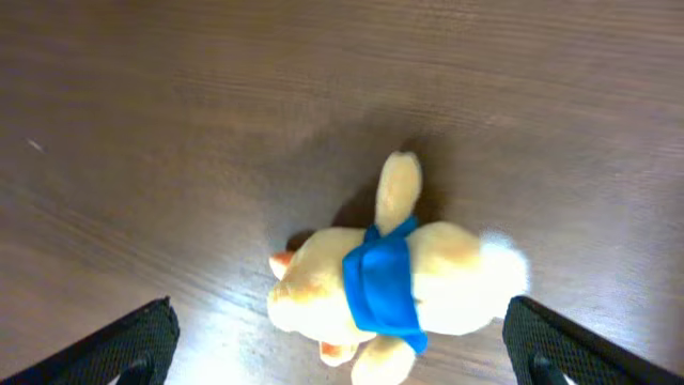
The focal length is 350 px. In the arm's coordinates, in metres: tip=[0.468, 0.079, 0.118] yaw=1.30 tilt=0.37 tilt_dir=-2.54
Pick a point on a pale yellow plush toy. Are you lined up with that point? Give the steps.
Pale yellow plush toy: pixel (468, 268)
Spot straight below the gripper: (388, 227)
Offset right in the picture ≈ 0.038 m
Offset up in the picture ≈ -0.008 m
Picture right, in the arm's axes = (cos(yaw), sin(yaw)) = (cos(1.30), sin(1.30)) = (0.267, 0.964)
Picture up, in the arm's axes = (-sin(yaw), cos(yaw)) = (-0.964, 0.267)
Move = offset right × picture right + offset up × picture up = 0.038 × (0.267, 0.964) + (-0.008) × (-0.964, 0.267) = (0.018, 0.034) m
New position = tip + move = (0.468, 0.079) + (0.018, 0.034) = (0.486, 0.113) m
Length of the move = √(0.018² + 0.034²) = 0.038 m
Lined up (within 0.02 m)? 0.038 ≥ 0.02, so no
